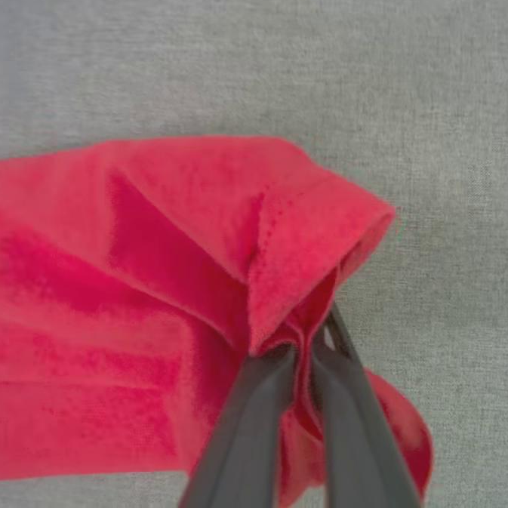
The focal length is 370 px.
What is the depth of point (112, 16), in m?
0.162
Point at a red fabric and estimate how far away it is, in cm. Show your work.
Pixel: (43, 266)
Edge pixels: (101, 472), (106, 143)
Span in the image = sqrt((106 - 101)^2 + (472 - 143)^2) = 329 px
Real span ≈ 13.3 cm
Depth = focal length * real span / span in the image = 370 * 13.3 / 329 = 15.0 cm
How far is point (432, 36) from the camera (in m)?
0.163
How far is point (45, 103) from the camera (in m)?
0.160
